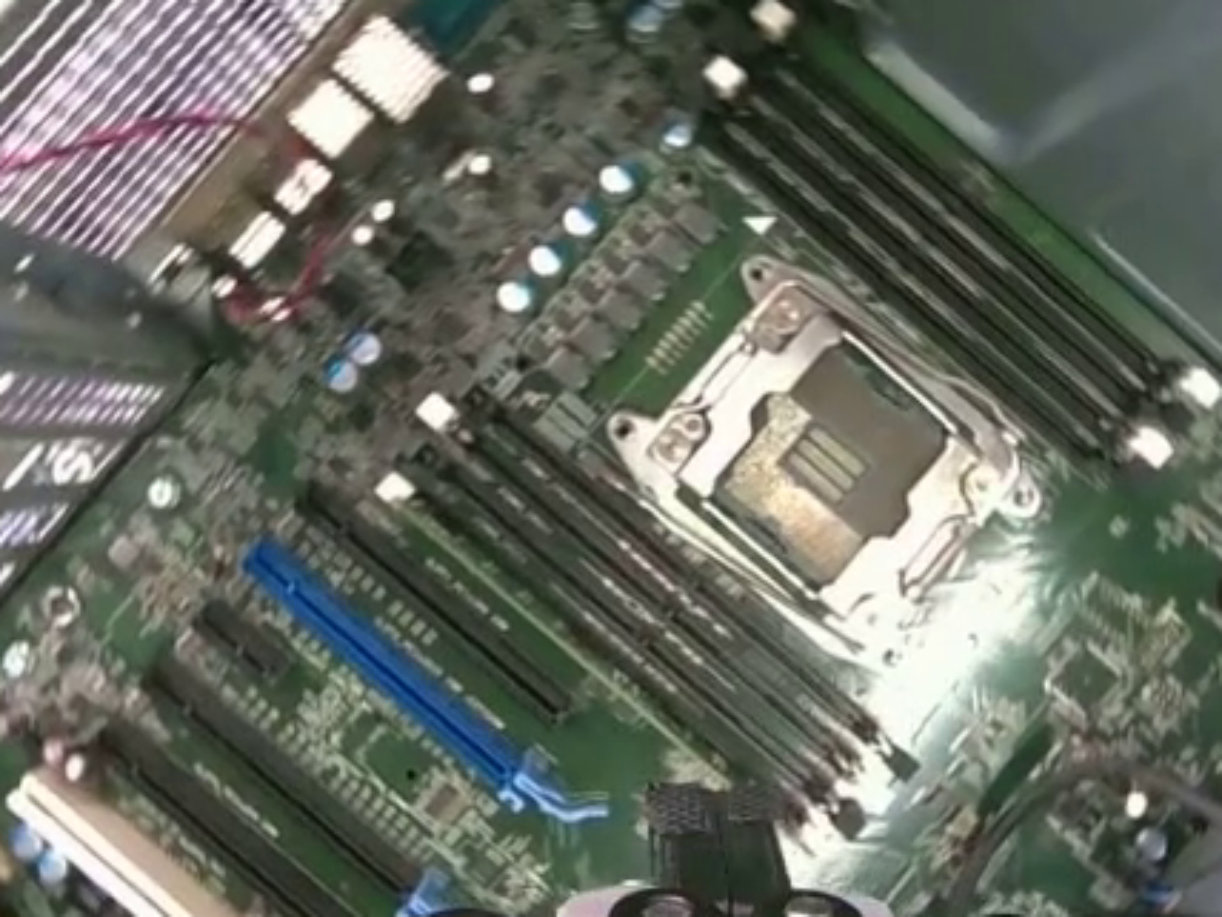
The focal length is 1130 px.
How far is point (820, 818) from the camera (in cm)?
30.0
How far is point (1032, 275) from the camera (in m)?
0.31
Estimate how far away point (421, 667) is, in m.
0.30
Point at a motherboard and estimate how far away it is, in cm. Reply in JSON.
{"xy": [663, 421], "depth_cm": 30.2}
